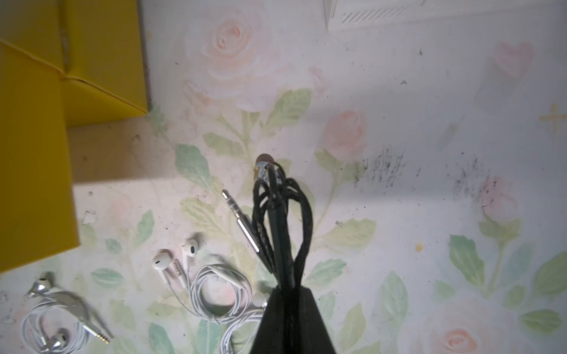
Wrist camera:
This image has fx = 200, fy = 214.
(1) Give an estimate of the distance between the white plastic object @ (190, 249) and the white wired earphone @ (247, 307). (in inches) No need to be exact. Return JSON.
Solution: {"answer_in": 3}
